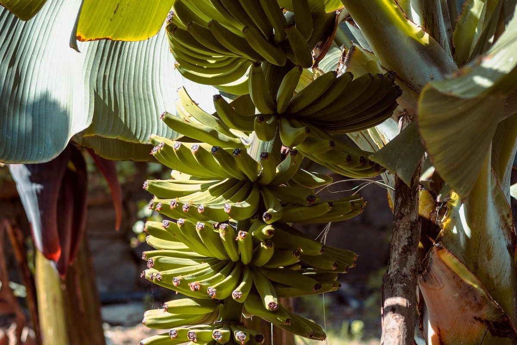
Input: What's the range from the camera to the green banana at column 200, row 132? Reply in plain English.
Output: Depth: 1.34 m.
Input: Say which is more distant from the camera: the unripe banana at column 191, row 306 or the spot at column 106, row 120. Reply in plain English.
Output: Looks like the spot at column 106, row 120.
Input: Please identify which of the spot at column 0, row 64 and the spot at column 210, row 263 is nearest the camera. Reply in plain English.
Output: Should be the spot at column 210, row 263.
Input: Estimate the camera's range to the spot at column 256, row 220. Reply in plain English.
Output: Approximately 1.31 m.
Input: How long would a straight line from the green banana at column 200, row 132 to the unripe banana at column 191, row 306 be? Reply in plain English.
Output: 0.32 m or so.
